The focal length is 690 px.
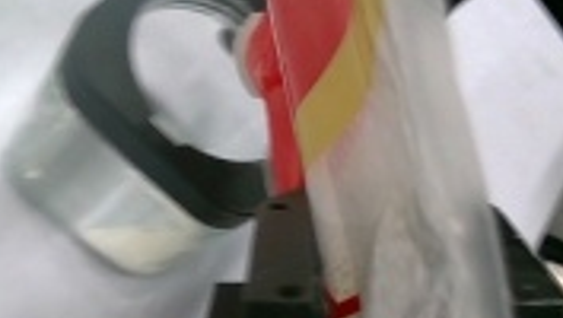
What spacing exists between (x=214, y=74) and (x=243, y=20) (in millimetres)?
84

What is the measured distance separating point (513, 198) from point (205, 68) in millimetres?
195

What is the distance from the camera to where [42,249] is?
23.8 cm

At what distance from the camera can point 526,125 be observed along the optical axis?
417mm

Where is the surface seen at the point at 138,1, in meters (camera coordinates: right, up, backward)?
(-0.039, 0.043, -0.196)

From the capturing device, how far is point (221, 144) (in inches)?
11.61

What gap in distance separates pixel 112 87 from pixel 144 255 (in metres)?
0.08

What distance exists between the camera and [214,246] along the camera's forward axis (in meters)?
0.28

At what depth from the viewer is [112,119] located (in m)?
0.18

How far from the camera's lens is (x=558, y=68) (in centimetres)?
45.5

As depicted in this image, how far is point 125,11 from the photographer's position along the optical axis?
0.19 m

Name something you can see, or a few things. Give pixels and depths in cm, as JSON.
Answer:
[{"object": "jar", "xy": [109, 176], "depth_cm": 21.0}]

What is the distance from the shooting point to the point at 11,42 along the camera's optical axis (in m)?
0.26

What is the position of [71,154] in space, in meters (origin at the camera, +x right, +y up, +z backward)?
(-0.063, 0.001, -0.212)
